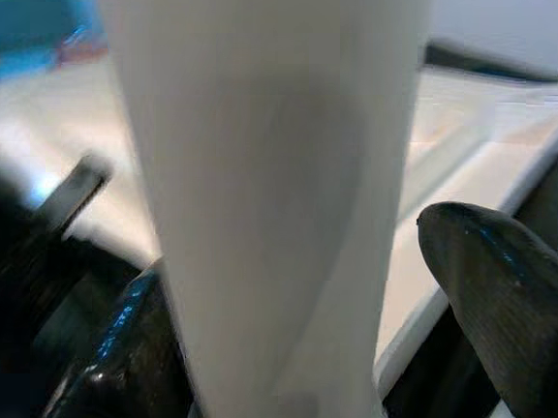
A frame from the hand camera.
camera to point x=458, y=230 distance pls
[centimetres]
~7.9 centimetres
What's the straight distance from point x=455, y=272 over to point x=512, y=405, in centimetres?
~2.3 centimetres
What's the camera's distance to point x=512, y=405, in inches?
~2.6 inches
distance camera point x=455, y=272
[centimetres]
~7.5 centimetres
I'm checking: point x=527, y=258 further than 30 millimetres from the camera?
yes
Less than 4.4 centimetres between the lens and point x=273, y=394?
no
